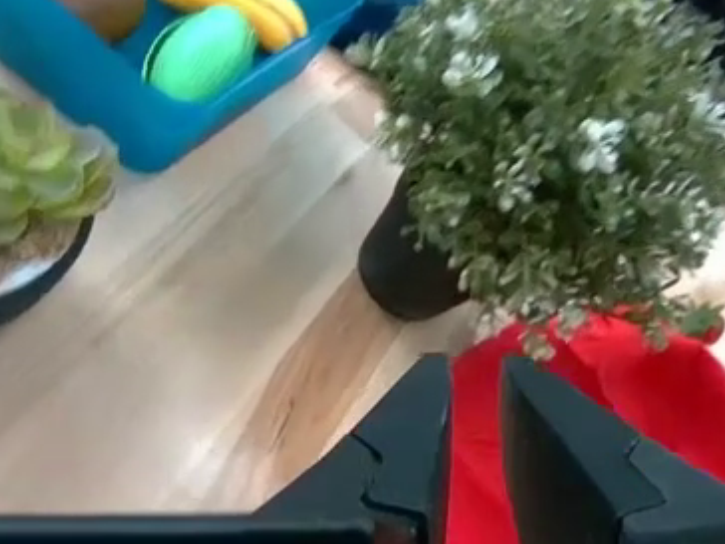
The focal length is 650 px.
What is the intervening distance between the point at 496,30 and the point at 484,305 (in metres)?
0.11

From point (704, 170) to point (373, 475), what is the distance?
22.2 cm

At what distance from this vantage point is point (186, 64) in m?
0.34

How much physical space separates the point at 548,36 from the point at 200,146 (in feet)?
0.69

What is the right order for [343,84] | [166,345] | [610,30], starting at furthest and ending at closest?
[343,84] → [166,345] → [610,30]

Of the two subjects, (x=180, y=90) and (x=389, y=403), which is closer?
(x=389, y=403)

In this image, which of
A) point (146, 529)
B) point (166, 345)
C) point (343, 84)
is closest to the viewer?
point (146, 529)

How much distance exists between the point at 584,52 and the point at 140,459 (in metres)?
0.24

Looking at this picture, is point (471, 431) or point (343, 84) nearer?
point (471, 431)

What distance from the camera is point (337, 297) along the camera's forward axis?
1.205ft

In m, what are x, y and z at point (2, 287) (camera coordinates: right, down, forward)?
(-0.118, 0.005, 0.224)

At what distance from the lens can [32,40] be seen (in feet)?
0.99

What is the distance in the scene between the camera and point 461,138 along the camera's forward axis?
0.845 feet

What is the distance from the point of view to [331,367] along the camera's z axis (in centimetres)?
34.2

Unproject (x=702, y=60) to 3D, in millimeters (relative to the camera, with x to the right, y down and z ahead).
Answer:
(133, -83, 240)

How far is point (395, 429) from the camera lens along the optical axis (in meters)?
0.07

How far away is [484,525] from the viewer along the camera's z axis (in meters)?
0.33

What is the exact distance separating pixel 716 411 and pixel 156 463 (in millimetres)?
386

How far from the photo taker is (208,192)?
1.179 feet

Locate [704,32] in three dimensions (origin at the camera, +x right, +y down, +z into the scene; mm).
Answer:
(136, -95, 243)

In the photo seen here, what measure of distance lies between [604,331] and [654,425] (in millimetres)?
78

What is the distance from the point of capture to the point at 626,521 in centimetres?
5.6

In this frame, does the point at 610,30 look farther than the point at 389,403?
Yes
